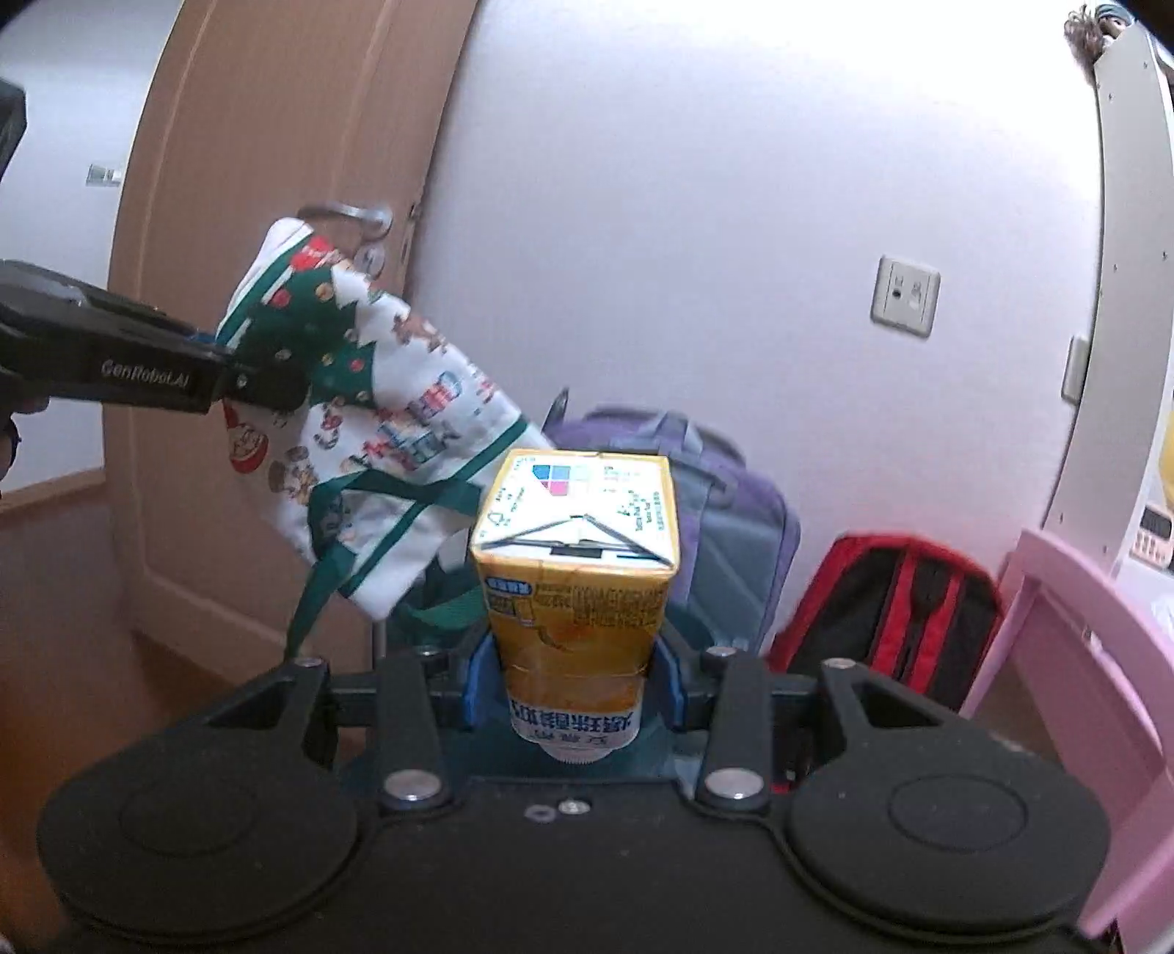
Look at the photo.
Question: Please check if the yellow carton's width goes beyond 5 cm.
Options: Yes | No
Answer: No

